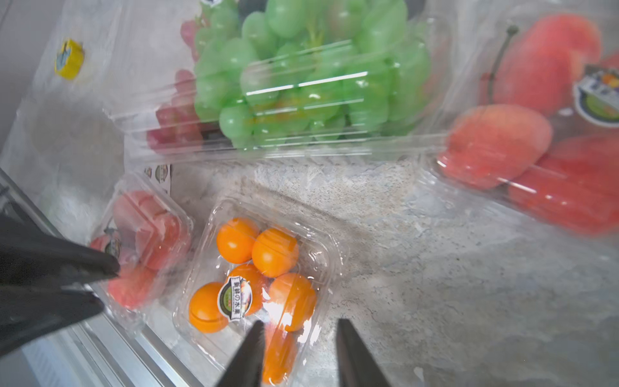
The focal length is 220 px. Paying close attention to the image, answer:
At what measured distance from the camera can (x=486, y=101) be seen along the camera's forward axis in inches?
4.25

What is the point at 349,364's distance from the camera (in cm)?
6.7

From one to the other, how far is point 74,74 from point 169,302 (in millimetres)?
395

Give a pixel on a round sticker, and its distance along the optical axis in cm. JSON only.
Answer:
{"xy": [235, 298], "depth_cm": 14.9}

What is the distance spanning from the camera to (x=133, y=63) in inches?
11.55

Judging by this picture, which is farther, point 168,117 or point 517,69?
point 168,117

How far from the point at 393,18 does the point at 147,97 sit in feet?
0.976

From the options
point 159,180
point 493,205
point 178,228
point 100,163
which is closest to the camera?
point 493,205

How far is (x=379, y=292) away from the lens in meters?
0.140

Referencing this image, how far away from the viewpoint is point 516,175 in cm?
9.9

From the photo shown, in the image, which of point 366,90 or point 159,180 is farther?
point 159,180

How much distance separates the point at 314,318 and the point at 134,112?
312mm

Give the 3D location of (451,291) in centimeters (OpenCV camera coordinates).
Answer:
(8.8, 4.7, 12.6)

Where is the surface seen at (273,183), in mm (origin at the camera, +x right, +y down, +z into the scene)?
(-22, -17, 183)

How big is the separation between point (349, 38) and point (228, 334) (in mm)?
204

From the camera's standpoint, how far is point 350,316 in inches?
5.67

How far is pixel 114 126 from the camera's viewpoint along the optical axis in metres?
0.286

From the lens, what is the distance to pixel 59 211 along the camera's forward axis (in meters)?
0.305
